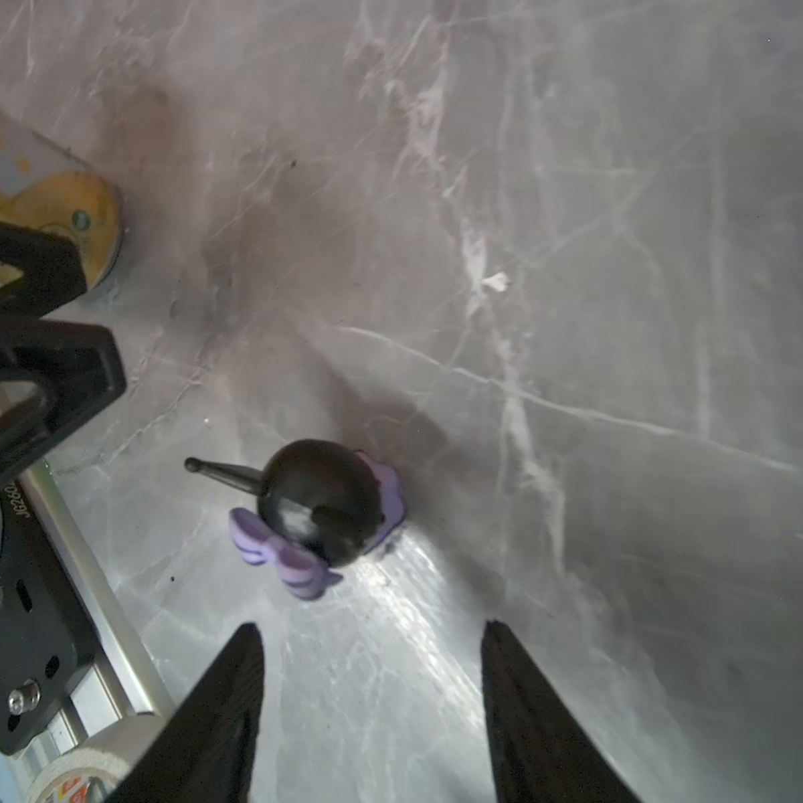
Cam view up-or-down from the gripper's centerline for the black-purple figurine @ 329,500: up
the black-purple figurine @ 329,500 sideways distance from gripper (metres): left 0.012
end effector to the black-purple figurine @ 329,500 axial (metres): 0.030
